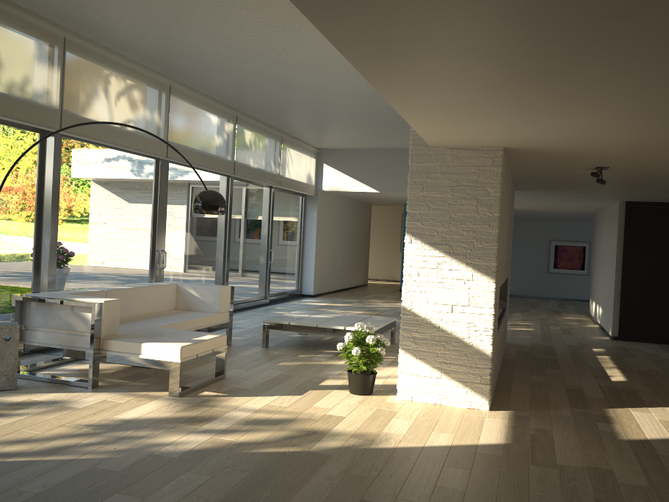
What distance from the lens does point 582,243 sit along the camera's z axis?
16.1 metres

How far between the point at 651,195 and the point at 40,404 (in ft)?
23.8

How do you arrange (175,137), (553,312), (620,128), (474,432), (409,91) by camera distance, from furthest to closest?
(553,312) > (175,137) > (474,432) > (620,128) > (409,91)

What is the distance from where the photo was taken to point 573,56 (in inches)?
98.9

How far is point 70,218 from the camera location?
20.9 feet

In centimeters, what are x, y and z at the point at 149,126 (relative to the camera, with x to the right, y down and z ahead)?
(-213, -143, 746)

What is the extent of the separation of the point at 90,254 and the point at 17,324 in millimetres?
2070

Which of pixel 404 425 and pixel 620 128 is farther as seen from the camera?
pixel 404 425

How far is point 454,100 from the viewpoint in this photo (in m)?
3.35

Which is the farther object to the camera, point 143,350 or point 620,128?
point 143,350

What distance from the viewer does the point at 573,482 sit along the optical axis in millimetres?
3454

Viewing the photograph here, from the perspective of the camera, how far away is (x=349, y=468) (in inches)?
136

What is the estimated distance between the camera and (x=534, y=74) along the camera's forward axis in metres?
2.79

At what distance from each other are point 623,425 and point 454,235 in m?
1.79

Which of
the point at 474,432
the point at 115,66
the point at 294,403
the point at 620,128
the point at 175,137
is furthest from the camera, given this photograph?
the point at 175,137

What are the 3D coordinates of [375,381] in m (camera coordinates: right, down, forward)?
(0.36, 1.13, 5.68)

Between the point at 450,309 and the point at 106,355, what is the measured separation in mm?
2622

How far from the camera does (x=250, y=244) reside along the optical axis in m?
10.8

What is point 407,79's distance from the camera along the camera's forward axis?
298 cm

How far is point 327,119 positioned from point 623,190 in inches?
172

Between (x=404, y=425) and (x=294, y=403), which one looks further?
(x=294, y=403)

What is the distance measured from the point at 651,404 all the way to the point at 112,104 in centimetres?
582

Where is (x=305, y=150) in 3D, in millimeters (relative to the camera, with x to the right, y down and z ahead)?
(-559, -1957, 12642)
